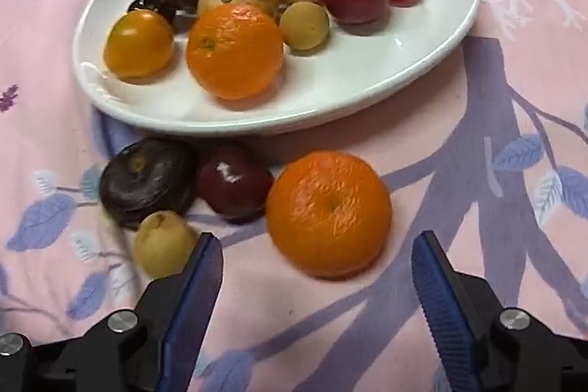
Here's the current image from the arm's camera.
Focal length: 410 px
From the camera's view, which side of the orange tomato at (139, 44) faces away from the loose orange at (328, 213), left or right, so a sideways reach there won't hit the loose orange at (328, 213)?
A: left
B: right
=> A
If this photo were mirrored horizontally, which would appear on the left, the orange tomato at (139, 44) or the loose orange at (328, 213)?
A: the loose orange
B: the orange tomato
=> A
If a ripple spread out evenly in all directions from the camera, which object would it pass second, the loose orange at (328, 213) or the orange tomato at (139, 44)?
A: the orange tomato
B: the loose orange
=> A
